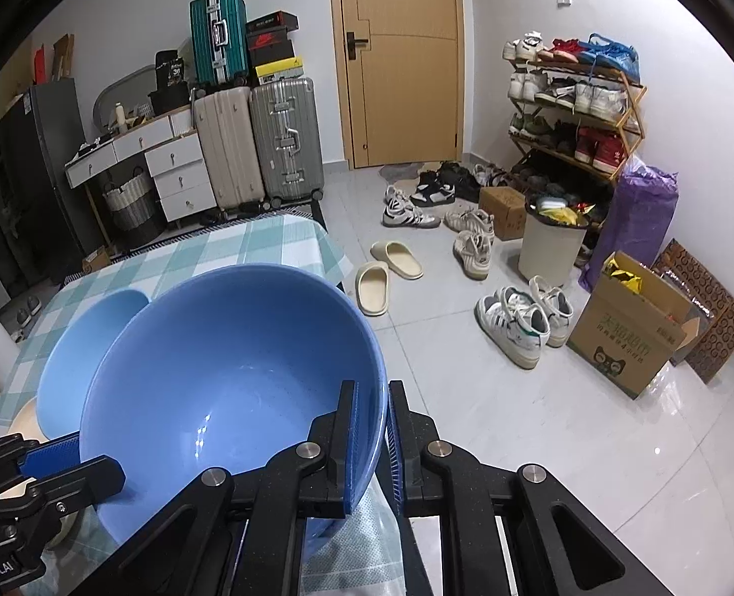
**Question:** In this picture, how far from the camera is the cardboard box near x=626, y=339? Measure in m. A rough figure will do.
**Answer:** 0.67 m.

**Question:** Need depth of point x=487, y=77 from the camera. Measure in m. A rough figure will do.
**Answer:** It's about 2.08 m away.

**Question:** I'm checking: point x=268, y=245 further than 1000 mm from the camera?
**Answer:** no

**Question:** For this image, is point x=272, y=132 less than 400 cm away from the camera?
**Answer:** yes

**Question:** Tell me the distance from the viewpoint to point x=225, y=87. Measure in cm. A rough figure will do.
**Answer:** 143 cm from the camera.

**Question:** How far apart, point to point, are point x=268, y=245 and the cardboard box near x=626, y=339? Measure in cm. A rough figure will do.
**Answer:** 98 cm or so.

